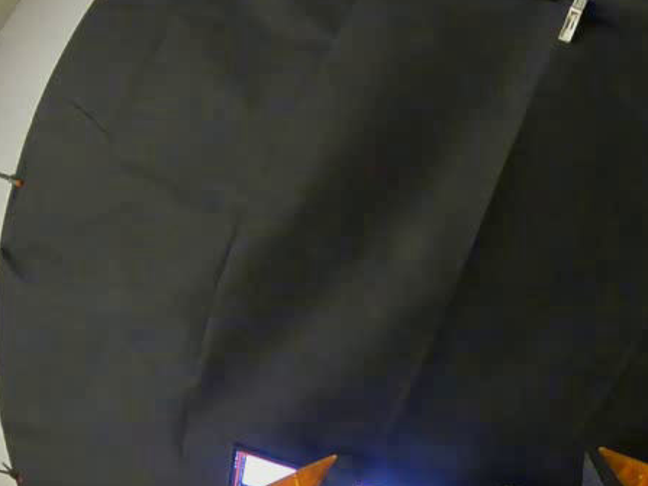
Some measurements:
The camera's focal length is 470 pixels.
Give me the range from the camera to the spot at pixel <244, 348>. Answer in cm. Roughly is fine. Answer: Looks like 90 cm.
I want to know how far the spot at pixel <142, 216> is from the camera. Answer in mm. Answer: Depth: 956 mm.
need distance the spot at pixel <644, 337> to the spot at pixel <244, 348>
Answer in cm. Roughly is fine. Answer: Straight line: 75 cm.
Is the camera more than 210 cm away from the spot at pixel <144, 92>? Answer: No
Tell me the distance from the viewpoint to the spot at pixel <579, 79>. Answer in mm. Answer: Its depth is about 715 mm.
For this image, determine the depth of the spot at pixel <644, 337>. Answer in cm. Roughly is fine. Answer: Around 68 cm.
